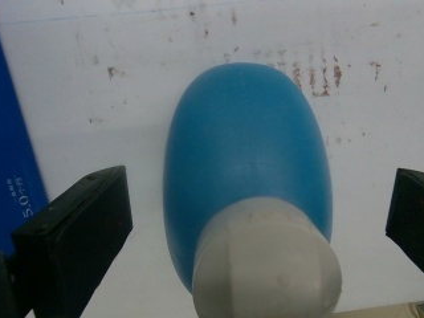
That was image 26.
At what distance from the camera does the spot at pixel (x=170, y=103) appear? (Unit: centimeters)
approx. 25.0 centimetres
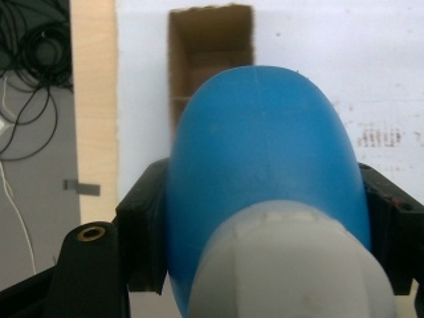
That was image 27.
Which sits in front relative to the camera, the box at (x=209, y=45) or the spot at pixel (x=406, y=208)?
the spot at pixel (x=406, y=208)
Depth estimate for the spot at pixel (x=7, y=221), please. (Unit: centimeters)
approx. 139.7 centimetres
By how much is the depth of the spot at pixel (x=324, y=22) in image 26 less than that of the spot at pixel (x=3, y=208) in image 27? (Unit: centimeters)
115.7 centimetres
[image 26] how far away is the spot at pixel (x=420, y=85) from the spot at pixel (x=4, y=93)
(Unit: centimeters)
approx. 34.9 centimetres
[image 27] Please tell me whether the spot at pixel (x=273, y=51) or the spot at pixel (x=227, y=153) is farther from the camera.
the spot at pixel (x=273, y=51)
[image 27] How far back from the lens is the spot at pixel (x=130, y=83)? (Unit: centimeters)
approx. 51.5 centimetres
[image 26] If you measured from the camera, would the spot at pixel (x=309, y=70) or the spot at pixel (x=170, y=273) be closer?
the spot at pixel (x=309, y=70)
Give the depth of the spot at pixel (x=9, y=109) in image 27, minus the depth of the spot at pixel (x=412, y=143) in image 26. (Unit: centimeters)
108.3 centimetres
